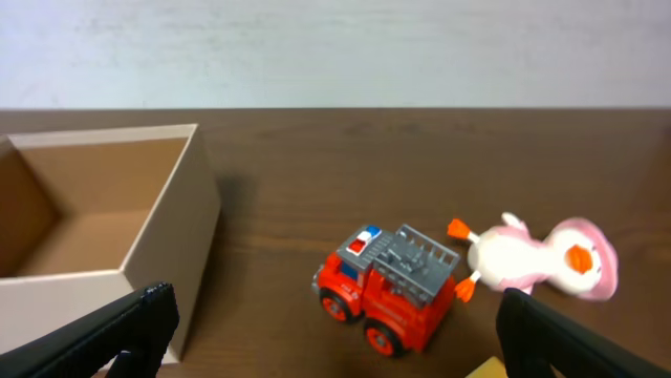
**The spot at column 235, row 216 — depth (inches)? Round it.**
Roughly 15 in

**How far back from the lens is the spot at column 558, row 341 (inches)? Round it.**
Roughly 3 in

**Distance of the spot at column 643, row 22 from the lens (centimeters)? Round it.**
Roughly 50 cm

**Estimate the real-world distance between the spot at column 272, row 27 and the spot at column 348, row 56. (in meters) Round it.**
Roughly 0.13 m

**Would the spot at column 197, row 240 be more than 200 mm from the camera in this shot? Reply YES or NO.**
YES

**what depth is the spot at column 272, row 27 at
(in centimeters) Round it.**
Roughly 52 cm

